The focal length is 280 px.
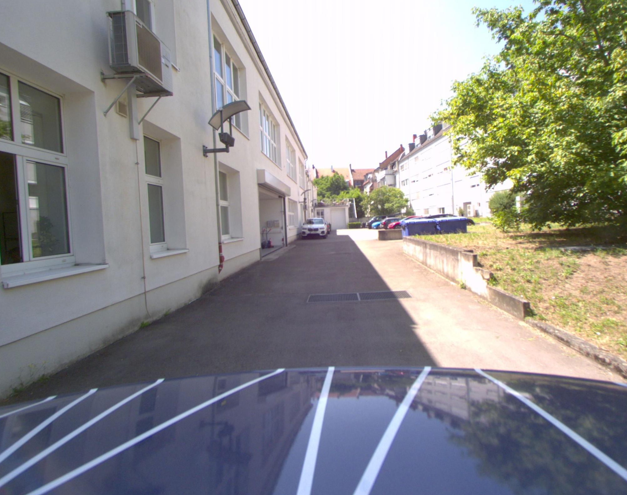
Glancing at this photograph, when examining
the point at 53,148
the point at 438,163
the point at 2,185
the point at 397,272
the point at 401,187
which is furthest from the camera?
the point at 401,187

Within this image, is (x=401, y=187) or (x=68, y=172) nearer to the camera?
(x=68, y=172)

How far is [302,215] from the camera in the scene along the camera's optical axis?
27323 millimetres

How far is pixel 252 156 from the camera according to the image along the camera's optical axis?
36.8 ft

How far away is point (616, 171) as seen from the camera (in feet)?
16.9

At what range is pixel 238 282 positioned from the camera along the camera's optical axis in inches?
335

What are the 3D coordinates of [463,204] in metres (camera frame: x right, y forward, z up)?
(18.93, 34.24, 5.38)

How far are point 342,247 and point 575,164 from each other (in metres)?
11.4

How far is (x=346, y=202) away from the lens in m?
54.7

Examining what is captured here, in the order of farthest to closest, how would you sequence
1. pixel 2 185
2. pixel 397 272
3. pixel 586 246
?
pixel 397 272 > pixel 586 246 > pixel 2 185

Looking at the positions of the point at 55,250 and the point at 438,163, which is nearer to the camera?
the point at 55,250

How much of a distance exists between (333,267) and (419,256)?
2908 mm

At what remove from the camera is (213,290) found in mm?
7289

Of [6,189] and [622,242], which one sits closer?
[6,189]

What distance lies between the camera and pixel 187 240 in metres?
6.07

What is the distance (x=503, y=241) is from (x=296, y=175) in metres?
18.1

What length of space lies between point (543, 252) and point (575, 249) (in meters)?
0.79

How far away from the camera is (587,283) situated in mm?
4123

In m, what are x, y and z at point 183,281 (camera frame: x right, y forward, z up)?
(-2.55, 5.94, -0.66)

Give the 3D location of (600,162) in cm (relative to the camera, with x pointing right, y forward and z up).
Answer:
(646, 581, 188)

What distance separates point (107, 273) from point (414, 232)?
32.6ft

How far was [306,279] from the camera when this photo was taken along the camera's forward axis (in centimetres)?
848

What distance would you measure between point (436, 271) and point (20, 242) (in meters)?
7.69
